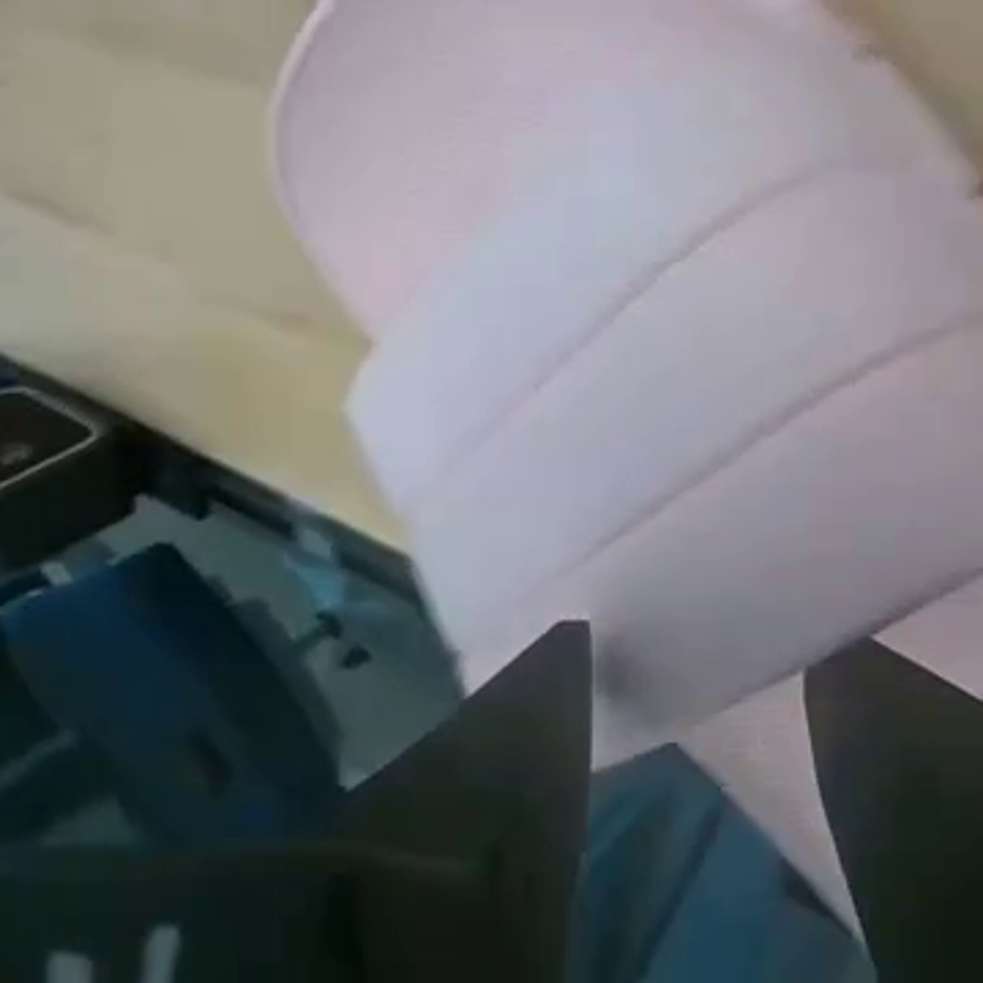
### Tell the distance of the fingers tips to the pink slide at 752,438. In cm, please.
~2.6 centimeters

